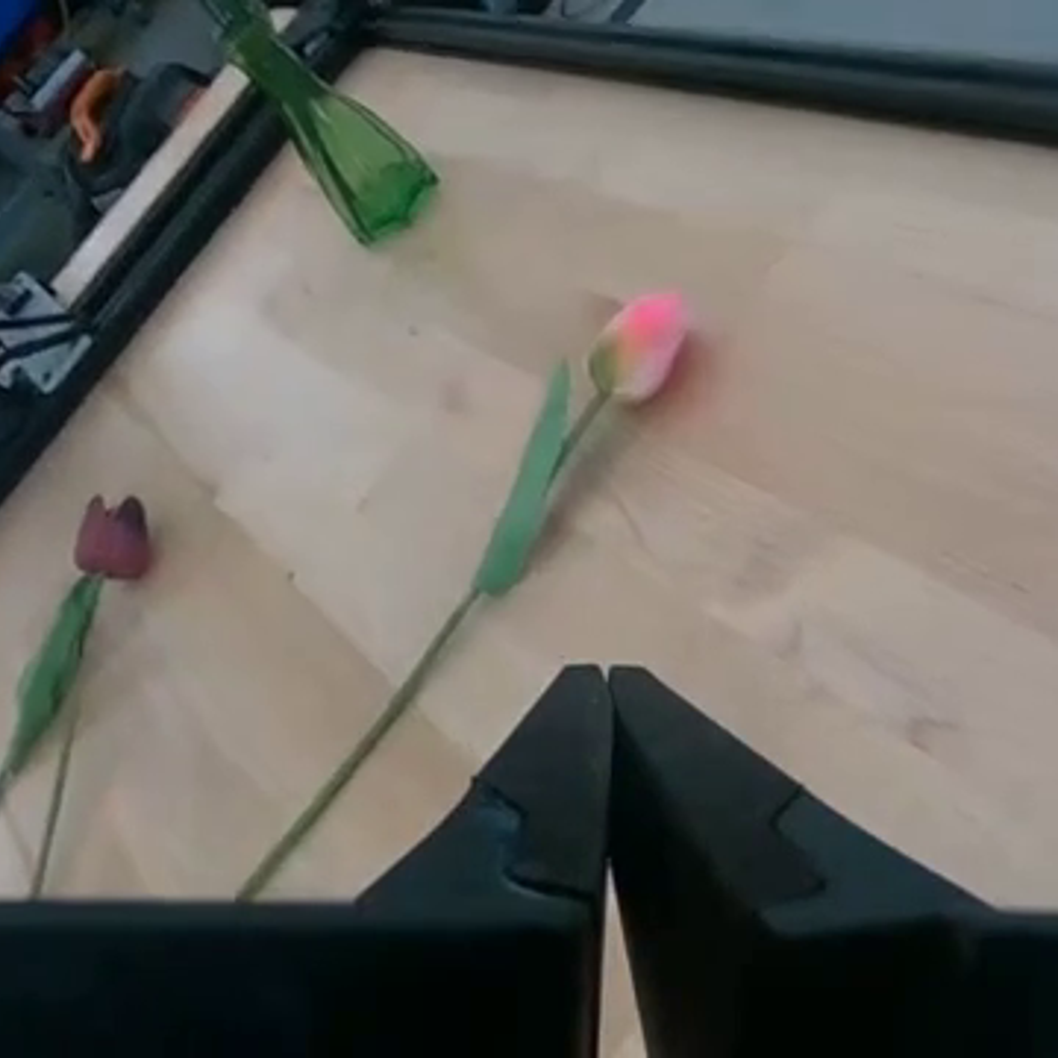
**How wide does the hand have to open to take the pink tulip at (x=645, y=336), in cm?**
3.0 centimetres

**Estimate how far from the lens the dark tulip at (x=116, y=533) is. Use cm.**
50.8 centimetres

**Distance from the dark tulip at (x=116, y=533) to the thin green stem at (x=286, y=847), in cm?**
21.9 centimetres

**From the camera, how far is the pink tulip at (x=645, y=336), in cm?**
36.2 centimetres

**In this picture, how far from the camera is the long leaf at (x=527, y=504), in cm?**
38.5 centimetres

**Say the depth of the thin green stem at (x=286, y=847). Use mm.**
379 millimetres

